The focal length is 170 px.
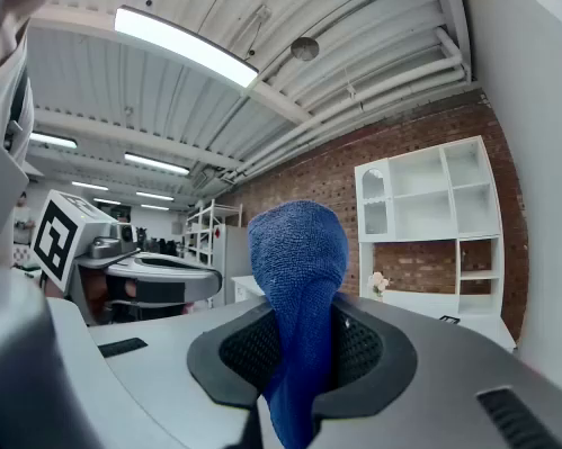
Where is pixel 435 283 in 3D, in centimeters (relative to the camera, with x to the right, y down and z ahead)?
(118.4, 49.7, 99.3)

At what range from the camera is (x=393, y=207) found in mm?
1043

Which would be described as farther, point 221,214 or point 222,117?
point 221,214

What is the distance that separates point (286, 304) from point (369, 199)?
131.1 centimetres

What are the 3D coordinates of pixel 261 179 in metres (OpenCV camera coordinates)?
(-0.360, -0.817, 3.054)

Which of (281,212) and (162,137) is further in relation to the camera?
(162,137)

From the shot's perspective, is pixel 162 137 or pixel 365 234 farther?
pixel 162 137

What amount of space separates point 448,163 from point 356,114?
0.964 m

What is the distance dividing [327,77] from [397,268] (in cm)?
198.0

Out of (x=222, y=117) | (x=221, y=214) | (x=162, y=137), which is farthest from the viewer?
(x=221, y=214)

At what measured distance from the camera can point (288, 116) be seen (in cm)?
179.4

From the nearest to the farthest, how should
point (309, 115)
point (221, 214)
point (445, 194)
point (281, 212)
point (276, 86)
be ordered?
point (281, 212) → point (445, 194) → point (276, 86) → point (309, 115) → point (221, 214)

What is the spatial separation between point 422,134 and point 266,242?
178.7 centimetres

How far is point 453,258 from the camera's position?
90.1 centimetres

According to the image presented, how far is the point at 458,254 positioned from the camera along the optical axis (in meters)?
0.707

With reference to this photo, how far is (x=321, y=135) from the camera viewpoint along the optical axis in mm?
1813

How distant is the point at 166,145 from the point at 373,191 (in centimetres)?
320.5

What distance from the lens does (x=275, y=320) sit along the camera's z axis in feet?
0.297

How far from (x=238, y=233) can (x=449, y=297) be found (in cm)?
277.9

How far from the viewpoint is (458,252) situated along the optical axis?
0.706m

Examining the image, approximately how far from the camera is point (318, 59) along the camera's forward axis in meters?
1.130

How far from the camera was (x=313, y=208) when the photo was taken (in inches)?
4.24

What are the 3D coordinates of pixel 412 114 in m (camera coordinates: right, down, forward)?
(1.235, -1.050, 1.134)
